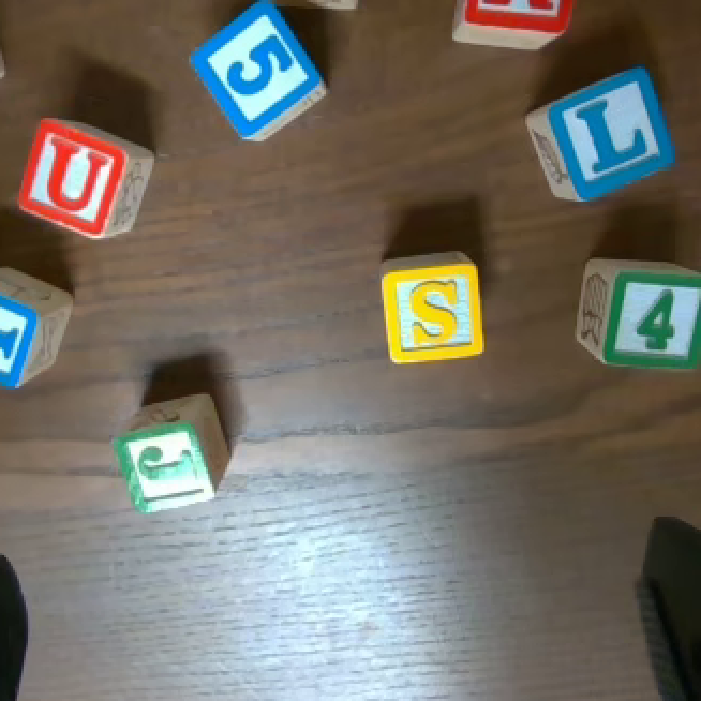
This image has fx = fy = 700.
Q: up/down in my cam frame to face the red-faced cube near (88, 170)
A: Up.
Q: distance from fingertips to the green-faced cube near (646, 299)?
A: ~166 millimetres.
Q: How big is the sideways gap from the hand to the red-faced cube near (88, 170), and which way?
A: 70 millimetres left.
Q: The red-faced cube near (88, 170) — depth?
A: ~220 millimetres.
